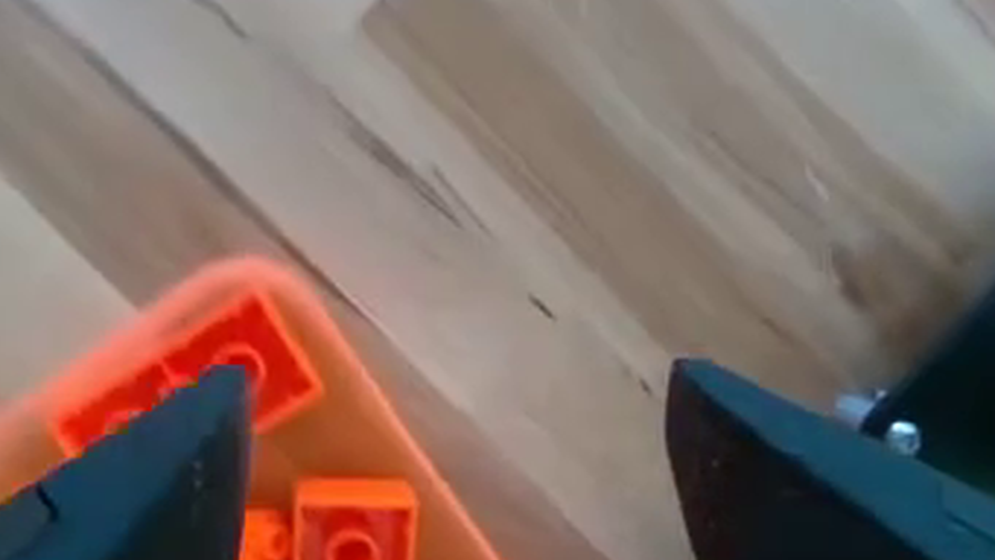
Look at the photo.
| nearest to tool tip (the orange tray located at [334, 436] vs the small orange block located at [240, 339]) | the small orange block |
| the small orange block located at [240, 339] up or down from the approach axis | down |
